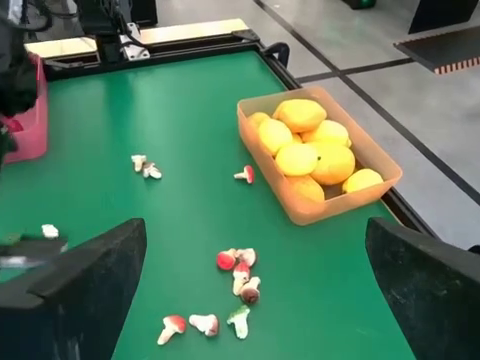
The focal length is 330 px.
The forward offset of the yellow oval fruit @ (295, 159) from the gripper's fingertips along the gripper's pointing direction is thirty-seven centimetres.
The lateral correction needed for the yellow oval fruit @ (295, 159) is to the right.
